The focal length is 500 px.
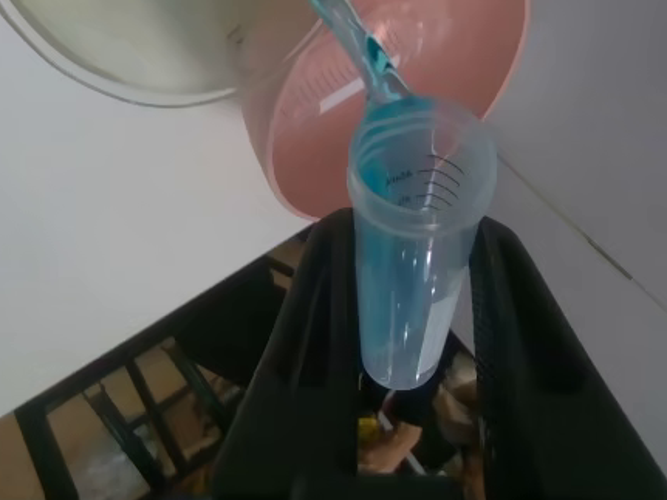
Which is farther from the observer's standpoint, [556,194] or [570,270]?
[570,270]

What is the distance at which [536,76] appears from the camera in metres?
0.343

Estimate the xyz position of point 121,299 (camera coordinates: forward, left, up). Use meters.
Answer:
(0.341, 0.139, -0.033)

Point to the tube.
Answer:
(410, 232)

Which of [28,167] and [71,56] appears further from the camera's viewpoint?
[28,167]

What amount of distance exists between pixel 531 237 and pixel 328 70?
0.274 meters

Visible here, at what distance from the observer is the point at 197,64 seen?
24.4 centimetres

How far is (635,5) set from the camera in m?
0.252

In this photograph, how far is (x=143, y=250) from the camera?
0.319 metres

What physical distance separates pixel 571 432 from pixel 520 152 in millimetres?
371

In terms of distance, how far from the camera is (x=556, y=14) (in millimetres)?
300

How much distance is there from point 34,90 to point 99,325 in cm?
18.4

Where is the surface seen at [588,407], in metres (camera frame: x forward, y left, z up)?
(0.076, -0.040, -0.025)

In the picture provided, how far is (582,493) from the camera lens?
64mm

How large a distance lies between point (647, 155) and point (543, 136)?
0.282 feet

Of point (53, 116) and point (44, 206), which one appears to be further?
point (44, 206)

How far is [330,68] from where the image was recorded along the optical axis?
0.280 metres

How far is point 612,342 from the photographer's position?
438 mm
